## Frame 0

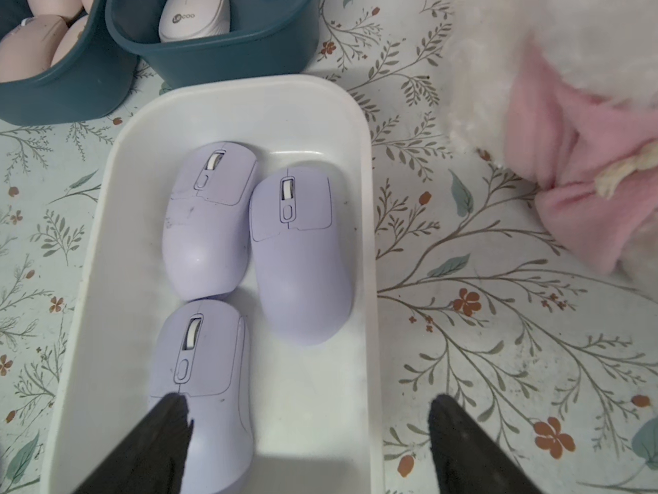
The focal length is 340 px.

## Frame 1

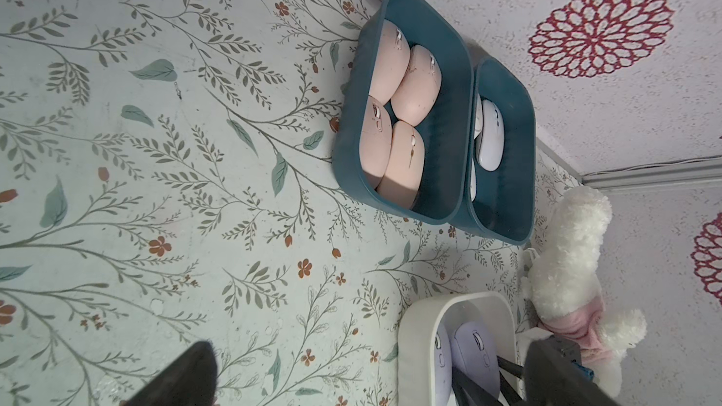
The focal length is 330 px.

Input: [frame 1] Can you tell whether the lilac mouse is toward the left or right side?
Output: right
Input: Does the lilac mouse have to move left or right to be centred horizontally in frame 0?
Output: right
